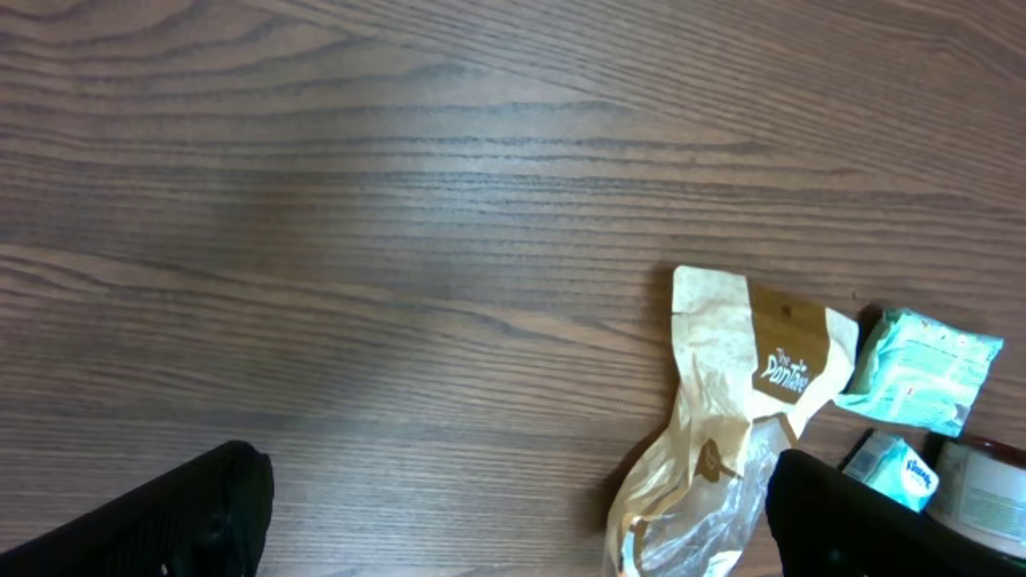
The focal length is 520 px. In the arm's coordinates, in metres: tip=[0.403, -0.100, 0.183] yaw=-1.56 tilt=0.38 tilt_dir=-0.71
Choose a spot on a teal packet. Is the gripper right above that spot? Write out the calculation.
Teal packet: at (924, 359)
Spot straight below the gripper: (421, 292)
Offset right in the image ≈ 0.319 m
Offset up in the image ≈ -0.050 m
Image right, in the arm's axes = (cos(yaw), sin(yaw)) = (cos(-1.56), sin(-1.56)) = (0.011, -1.000)
Image up, in the arm's axes = (-sin(yaw), cos(yaw)) = (1.000, 0.011)
Move = offset right × image right + offset up × image up = 0.319 × (0.011, -1.000) + (-0.050) × (1.000, 0.011) = (-0.046, -0.320) m
Target = tip + move = (0.403, -0.100) + (-0.046, -0.320) = (0.357, -0.420) m
Distance to move = √((-0.046)² + (-0.320)²) = 0.323 m
Lined up (within 0.02 m)? 0.323 ≥ 0.02, so no
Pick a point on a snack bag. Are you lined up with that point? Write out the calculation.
Snack bag: at (763, 345)
Spot straight below the gripper: (421, 292)
Offset right in the image ≈ 0.176 m
Offset up in the image ≈ -0.026 m
Image right, in the arm's axes = (cos(yaw), sin(yaw)) = (cos(-1.56), sin(-1.56)) = (0.011, -1.000)
Image up, in the arm's axes = (-sin(yaw), cos(yaw)) = (1.000, 0.011)
Move = offset right × image right + offset up × image up = 0.176 × (0.011, -1.000) + (-0.026) × (1.000, 0.011) = (-0.024, -0.176) m
Target = tip + move = (0.403, -0.100) + (-0.024, -0.176) = (0.379, -0.276) m
Distance to move = √((-0.024)² + (-0.176)²) = 0.178 m
Lined up (within 0.02 m)? 0.178 ≥ 0.02, so no
